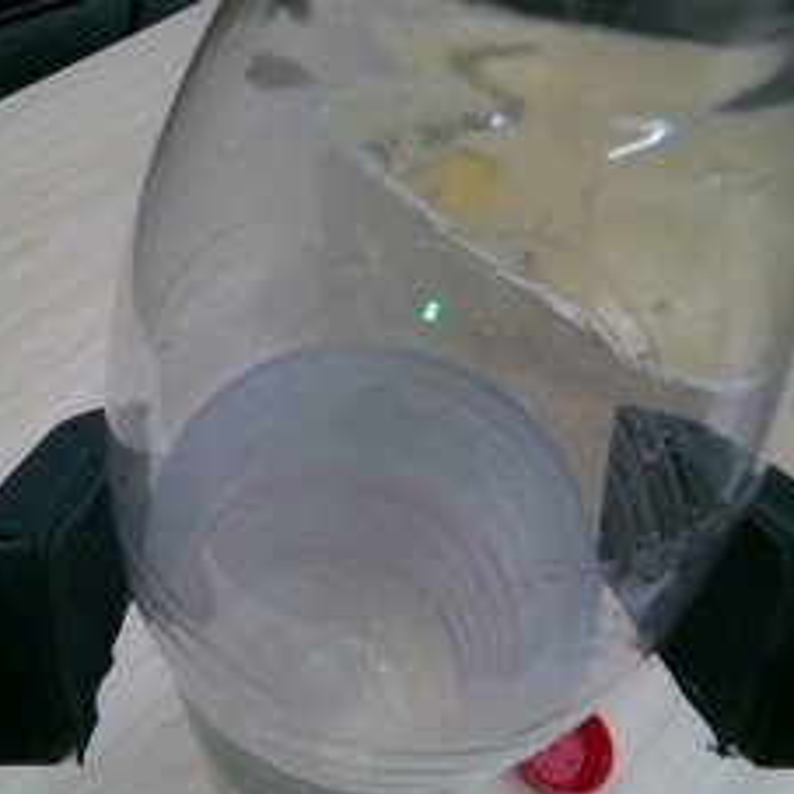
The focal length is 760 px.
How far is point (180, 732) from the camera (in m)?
0.262
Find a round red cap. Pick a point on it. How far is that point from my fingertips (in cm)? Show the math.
Where the fingertips would meet: pixel (379, 470), depth ≈ 11.4 cm
Round red cap: pixel (568, 767), depth ≈ 25.7 cm
Forward = object depth - fingertip depth = 25.7 - 11.4 = 14.3 cm
Right of the fingertips ≈ 7.7 cm
Down from the fingertips ≈ 11.1 cm
Straight-line distance = √(forward² + right² + down²) = √(14.3² + 7.7² + 11.1²) = 19.7 cm
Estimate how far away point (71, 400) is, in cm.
33.5
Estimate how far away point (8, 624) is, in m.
0.070
